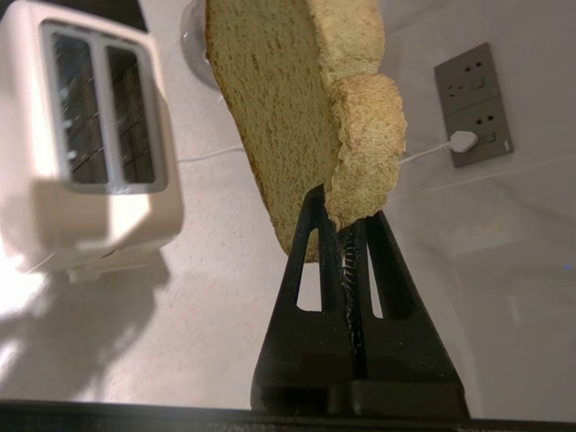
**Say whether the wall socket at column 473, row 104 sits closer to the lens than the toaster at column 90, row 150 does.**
nope

